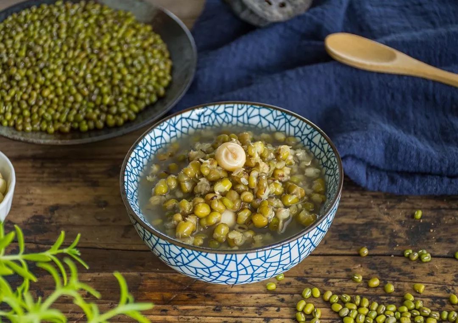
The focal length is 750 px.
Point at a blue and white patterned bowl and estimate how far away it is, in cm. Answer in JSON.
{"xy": [232, 259], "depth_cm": 38.3}
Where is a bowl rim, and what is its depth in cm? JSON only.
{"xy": [231, 251], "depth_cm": 37.9}
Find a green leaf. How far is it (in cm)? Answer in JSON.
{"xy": [20, 270], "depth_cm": 30.4}
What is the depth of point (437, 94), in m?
0.522
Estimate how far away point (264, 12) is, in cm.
57.4
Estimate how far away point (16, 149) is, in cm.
54.4
